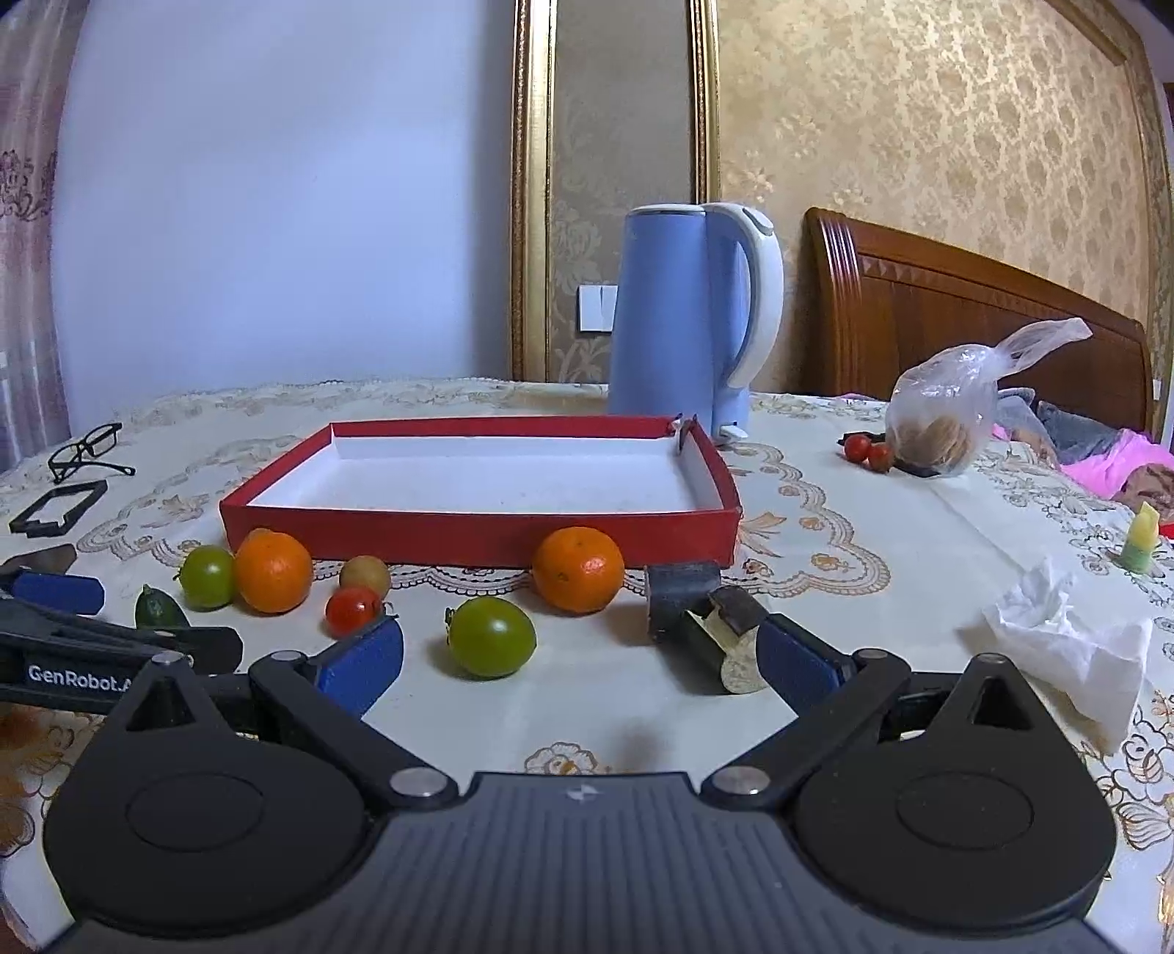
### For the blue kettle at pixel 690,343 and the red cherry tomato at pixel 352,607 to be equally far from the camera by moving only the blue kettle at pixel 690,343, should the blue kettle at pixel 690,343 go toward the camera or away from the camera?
toward the camera

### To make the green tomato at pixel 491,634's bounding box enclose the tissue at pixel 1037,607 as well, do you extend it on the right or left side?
right

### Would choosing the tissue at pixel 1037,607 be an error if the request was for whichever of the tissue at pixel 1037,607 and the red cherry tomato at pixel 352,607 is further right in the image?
no

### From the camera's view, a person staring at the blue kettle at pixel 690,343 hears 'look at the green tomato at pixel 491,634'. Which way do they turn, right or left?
left

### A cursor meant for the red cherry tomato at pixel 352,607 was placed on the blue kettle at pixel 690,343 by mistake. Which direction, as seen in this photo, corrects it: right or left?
left

